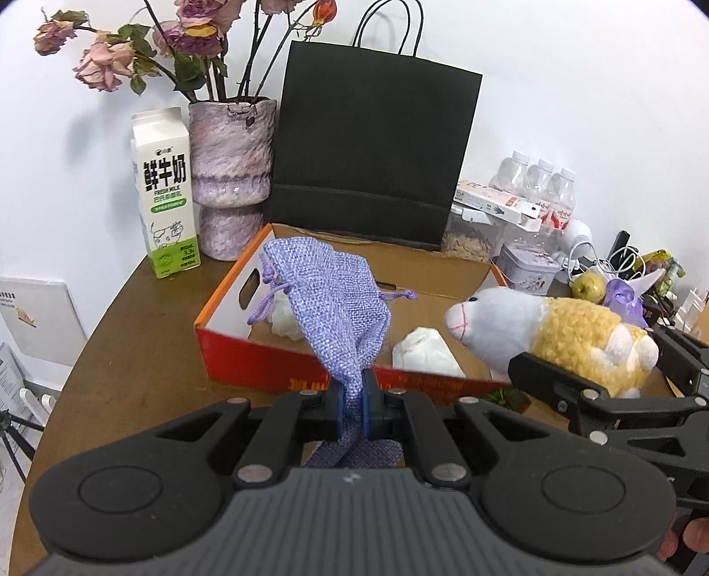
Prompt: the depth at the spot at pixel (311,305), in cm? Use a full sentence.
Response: The camera is separated from the spot at pixel (311,305) by 13.2 cm.

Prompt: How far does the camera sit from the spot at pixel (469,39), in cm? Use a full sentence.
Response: From the lens, the spot at pixel (469,39) is about 39.1 cm away.

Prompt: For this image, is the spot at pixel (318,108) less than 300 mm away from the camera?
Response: No.

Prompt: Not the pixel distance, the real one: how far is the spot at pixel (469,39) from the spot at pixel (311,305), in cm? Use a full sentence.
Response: The 3D distance between the spot at pixel (469,39) and the spot at pixel (311,305) comes to 53.4 cm.

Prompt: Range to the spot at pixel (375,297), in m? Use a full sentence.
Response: From the viewpoint of this photo, the spot at pixel (375,297) is 0.174 m away.

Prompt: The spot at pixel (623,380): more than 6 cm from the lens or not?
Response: Yes.

